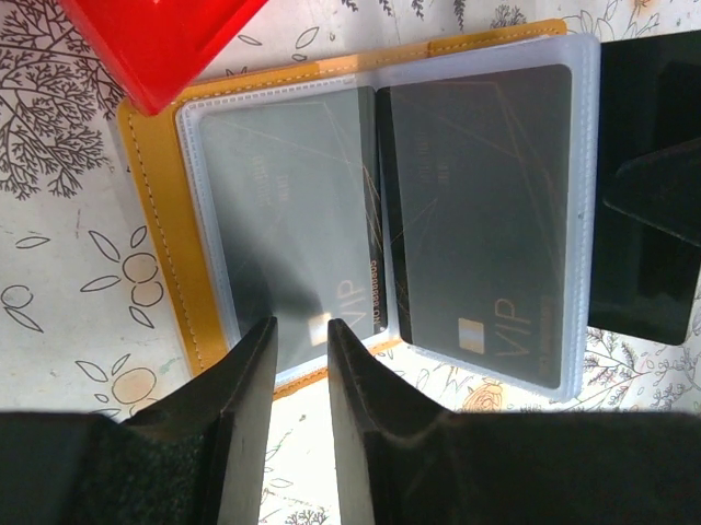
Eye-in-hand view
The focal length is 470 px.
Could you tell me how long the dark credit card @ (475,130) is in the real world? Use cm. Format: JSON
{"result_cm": 8}
